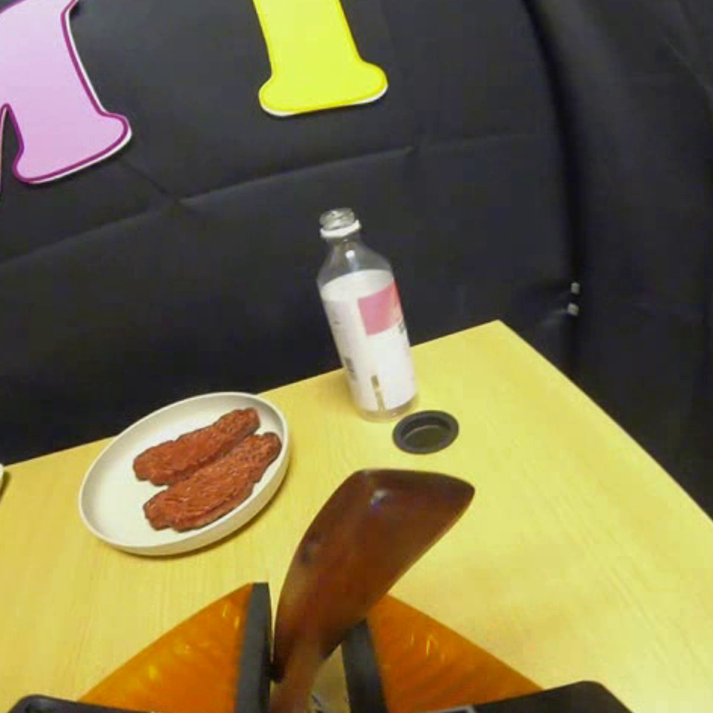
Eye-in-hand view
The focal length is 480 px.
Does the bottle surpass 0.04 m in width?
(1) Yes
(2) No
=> (1)
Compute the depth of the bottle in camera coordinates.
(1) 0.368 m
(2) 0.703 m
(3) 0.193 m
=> (1)
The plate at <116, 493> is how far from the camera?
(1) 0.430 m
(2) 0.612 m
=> (1)
